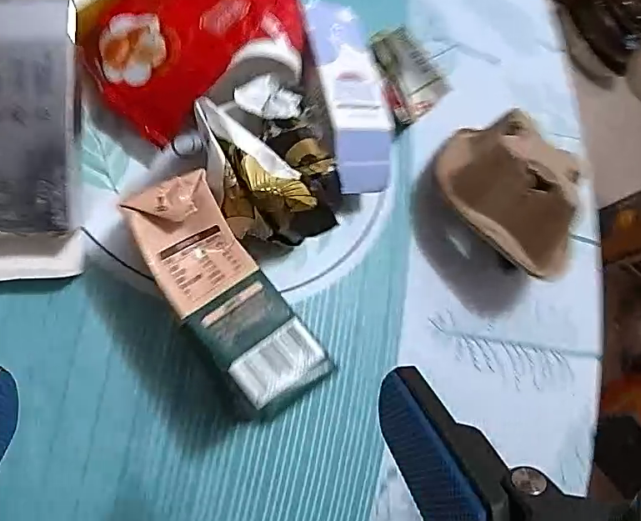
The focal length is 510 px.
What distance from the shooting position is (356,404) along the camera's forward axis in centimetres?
25.3

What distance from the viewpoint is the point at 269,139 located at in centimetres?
20.3

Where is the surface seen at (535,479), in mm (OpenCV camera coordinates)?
(42, 39, 83)

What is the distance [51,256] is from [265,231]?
98mm

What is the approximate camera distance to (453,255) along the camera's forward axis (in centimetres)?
30.0

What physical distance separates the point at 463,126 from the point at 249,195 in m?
0.196

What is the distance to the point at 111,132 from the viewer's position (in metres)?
0.237

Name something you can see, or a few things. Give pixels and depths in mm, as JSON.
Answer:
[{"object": "pink-and-green carton", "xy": [222, 293], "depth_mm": 196}, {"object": "lilac box", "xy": [353, 91], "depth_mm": 257}, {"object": "brown cardboard tray", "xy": [506, 194], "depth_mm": 270}, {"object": "silver box", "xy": [12, 125], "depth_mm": 181}, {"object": "red snack bag", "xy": [184, 48], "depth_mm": 215}]

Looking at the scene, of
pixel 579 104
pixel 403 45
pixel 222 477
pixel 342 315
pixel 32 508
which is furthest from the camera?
pixel 579 104

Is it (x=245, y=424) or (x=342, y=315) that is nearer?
(x=245, y=424)

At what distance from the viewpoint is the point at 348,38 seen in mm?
266

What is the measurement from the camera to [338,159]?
249 mm

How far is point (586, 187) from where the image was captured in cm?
37.3

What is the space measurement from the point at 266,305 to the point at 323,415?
7.8 centimetres

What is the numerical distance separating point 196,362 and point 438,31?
0.951 feet

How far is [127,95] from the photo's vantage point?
221mm

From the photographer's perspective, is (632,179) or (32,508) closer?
(32,508)

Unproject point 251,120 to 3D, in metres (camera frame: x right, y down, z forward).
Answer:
(-0.027, -0.057, 0.203)
